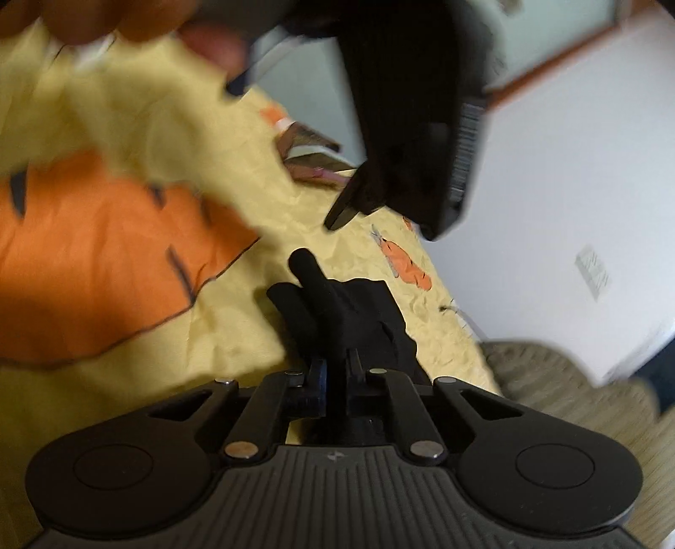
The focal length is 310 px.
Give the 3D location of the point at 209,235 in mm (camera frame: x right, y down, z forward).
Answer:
(-72, -28, 162)

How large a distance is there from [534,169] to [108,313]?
1.321 metres

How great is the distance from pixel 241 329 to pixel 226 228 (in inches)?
2.61

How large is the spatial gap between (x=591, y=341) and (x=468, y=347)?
716mm

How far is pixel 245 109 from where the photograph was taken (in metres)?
0.322

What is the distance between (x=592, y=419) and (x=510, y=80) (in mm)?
1400

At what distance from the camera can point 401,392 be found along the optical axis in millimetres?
83

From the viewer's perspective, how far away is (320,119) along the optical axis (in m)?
1.090

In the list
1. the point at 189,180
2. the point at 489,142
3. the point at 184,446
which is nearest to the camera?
the point at 184,446

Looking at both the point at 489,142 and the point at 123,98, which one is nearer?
the point at 123,98

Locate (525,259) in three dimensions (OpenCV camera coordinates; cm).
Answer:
(67.7, -9.6, 101.2)

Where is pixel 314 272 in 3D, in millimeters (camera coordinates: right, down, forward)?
(-13, -7, 161)

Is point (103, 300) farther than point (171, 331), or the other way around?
point (171, 331)

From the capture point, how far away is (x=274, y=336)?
165mm

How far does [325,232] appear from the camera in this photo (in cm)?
31.8

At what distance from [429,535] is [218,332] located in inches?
4.98

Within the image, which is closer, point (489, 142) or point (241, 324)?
point (241, 324)

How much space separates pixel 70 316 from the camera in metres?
0.078

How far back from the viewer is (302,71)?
0.823 m

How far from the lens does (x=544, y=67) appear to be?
35.51 inches

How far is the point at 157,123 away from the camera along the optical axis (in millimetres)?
174

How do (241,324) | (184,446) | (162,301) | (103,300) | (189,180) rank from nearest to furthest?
(184,446) → (103,300) → (162,301) → (241,324) → (189,180)

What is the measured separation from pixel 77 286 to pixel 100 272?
0.012 m
